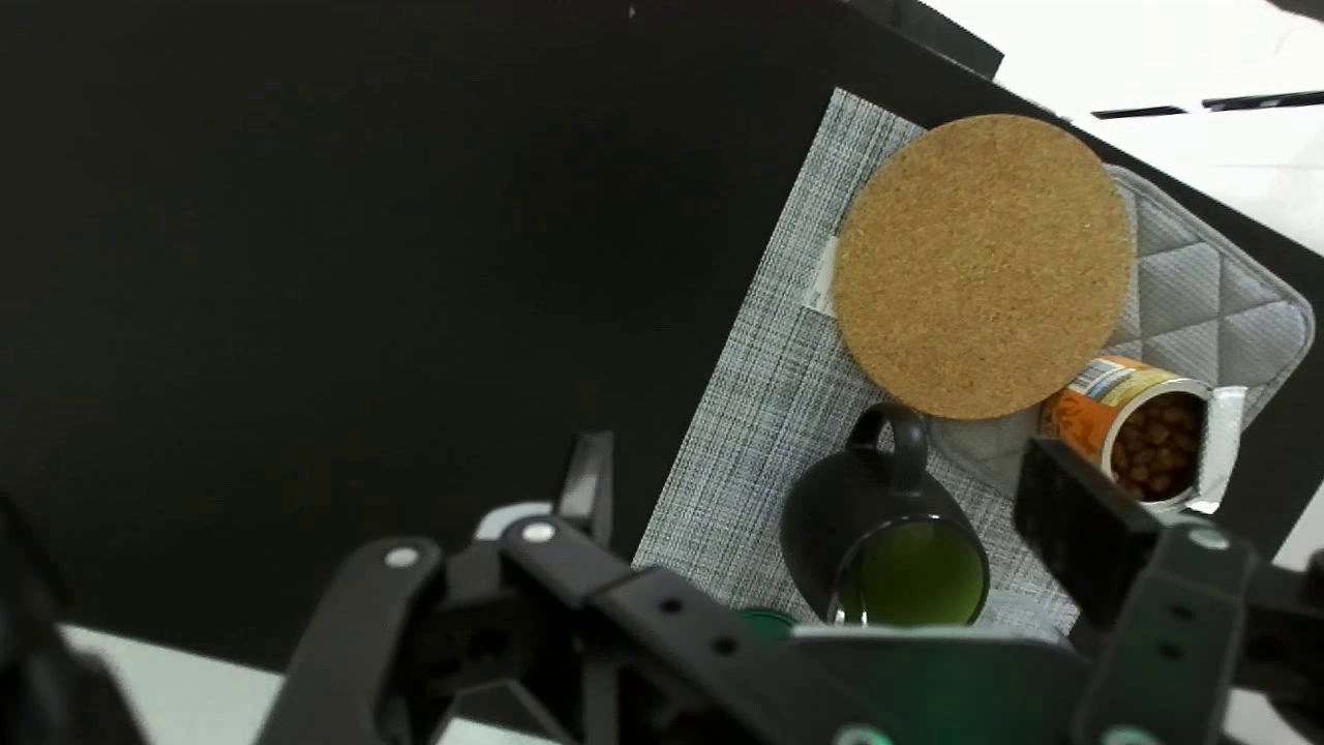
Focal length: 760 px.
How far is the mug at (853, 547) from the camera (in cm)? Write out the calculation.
Physical span ~ 9.8 cm
Endpoints: (791, 577), (954, 499)
Span in pixels = sqrt((954 - 791)**2 + (577 - 499)**2) = 181 px
Distance = focal length * physical span / span in pixels = 760 * 9.8 / 181 = 41.1 cm
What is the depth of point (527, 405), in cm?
45.3
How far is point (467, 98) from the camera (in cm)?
40.3
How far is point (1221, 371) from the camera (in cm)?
49.5
